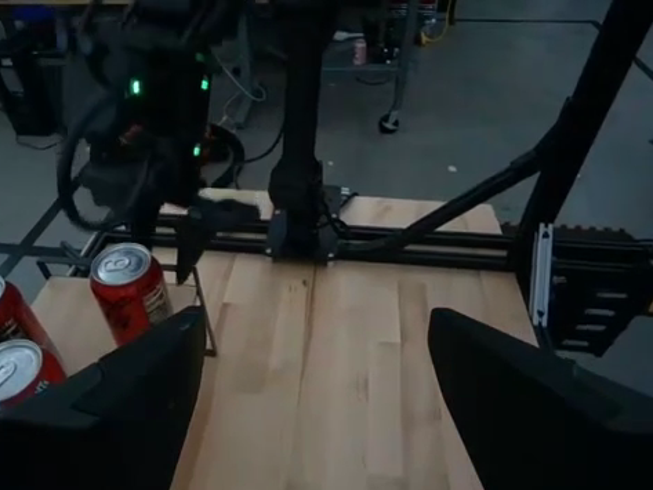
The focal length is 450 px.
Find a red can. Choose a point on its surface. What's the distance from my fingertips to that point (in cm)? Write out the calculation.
Where the fingertips would meet: at (321, 331), depth ≈ 11.0 cm
Red can: at (129, 287), depth ≈ 41.2 cm
Ahead = object depth − fingertip depth = 41.2 − 11.0 = 30.2 cm
Right of the fingertips ≈ -15.0 cm
Down from the fingertips ≈ 1.3 cm
Total distance = √(ahead² + right² + down²) = √(30.2² + (-15.0)² + 1.3²) = 33.7 cm
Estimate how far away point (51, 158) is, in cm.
273.1
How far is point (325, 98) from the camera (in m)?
3.15
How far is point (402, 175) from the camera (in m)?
2.41
